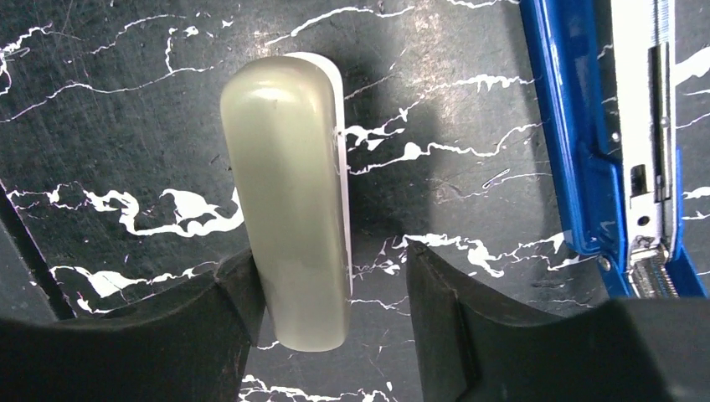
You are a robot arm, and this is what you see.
How far into the scene is point (x=430, y=240), counting from the camera? 159 mm.
From the camera's point of view, is point (x=416, y=115) more than 110 mm away? Yes.
distance from camera to point (x=188, y=249)? 165 mm.
Which one is more distant from the lens: point (x=320, y=378) or point (x=357, y=58)? Point (x=320, y=378).
Which sits in front relative to the camera, point (x=349, y=370) or point (x=466, y=96)? Point (x=466, y=96).
Please compute the straight-line distance between point (x=466, y=96) and point (x=188, y=249). 136 mm.
Kindly provide the distance between point (x=349, y=370) and point (x=357, y=58). 150 mm.
Estimate the distance that separates point (x=416, y=115) and point (x=430, y=240). 54 mm.
